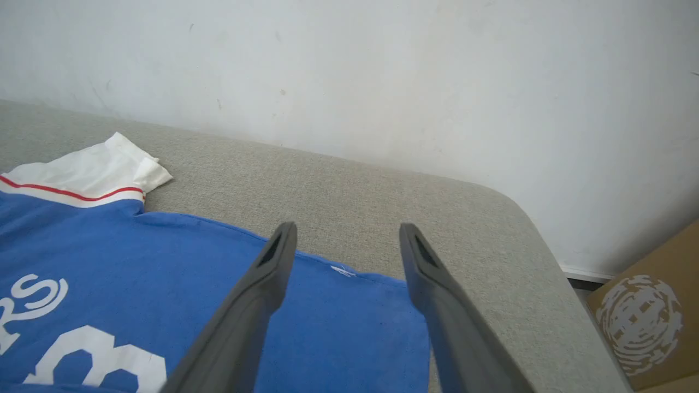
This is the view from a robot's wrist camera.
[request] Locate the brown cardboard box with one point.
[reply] column 644, row 328
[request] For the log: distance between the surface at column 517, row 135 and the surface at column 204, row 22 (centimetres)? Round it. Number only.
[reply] 58
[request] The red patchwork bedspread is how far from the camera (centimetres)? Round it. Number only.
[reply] Red patchwork bedspread not visible
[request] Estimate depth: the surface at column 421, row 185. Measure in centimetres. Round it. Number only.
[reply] 42
